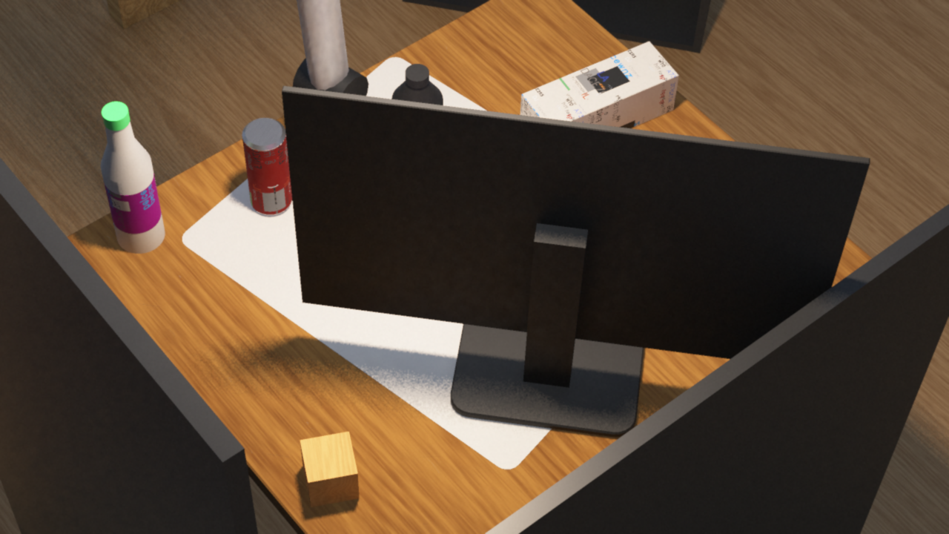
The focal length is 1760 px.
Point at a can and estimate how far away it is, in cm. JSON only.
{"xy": [267, 166], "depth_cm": 215.5}
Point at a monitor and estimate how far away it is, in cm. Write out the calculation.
Location: (558, 243)
Endpoints: (296, 242), (806, 305)
Size in pixels = √((806 - 296)² + (305 - 242)²) = 514 px
Real size ≈ 56.8 cm
Depth = focal length × real size / size in pixels = 1760 × 56.8 / 514 = 194.5 cm
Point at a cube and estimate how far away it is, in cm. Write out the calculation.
Location: (330, 469)
Endpoints: (324, 436), (336, 502)
Size in pixels = √((336 - 324)² + (502 - 436)²) = 67 px
Real size ≈ 7.6 cm
Depth = focal length × real size / size in pixels = 1760 × 7.6 / 67 = 199.6 cm
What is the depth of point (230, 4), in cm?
362.7
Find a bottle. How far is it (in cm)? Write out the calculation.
Location: (130, 185)
Endpoints: (104, 183), (153, 171)
Size in pixels = √((153 - 104)² + (183 - 171)²) = 50 px
Real size ≈ 5.9 cm
Depth = focal length × real size / size in pixels = 1760 × 5.9 / 50 = 207.7 cm
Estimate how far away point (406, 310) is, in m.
2.05
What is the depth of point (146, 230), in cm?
216.5
